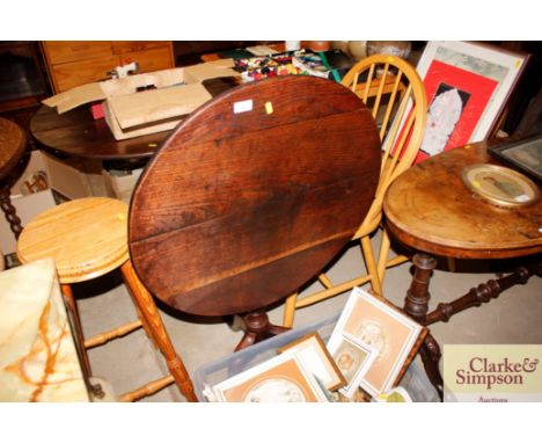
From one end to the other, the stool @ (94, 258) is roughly 0.6 meters.
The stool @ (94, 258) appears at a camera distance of 1.5 meters.
